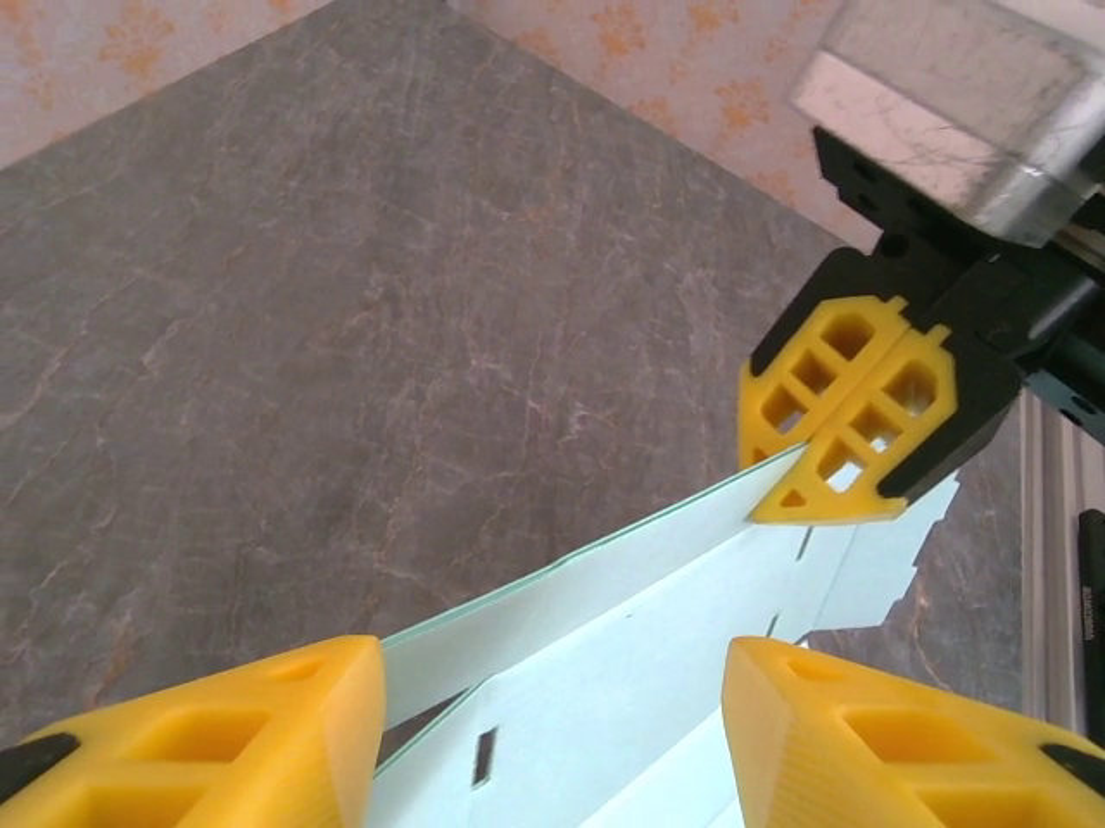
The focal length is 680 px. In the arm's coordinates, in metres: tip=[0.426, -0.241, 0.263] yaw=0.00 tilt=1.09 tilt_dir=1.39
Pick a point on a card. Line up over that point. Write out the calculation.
Card: pixel (656, 664)
Going straight down, the gripper lands at: (469, 733)
Offset right in the picture: about 0.061 m
Offset up in the picture: about 0.028 m
Picture right, in the arm's axes = (cos(yaw), sin(yaw)) = (cos(0.00), sin(0.00)) = (1.000, 0.000)
Picture up, in the arm's axes = (-sin(yaw), cos(yaw)) = (0.000, 1.000)
Move = offset right * picture right + offset up * picture up = 0.061 * (1.000, 0.000) + 0.028 * (0.000, 1.000) = (0.061, 0.028) m
Target = tip + move = (0.426, -0.241) + (0.061, 0.028) = (0.487, -0.213) m
Distance to move = sqrt(0.061^2 + 0.028^2) = 0.067 m
Lined up before the move (within 0.02 m)? 0.067 >= 0.02, so no
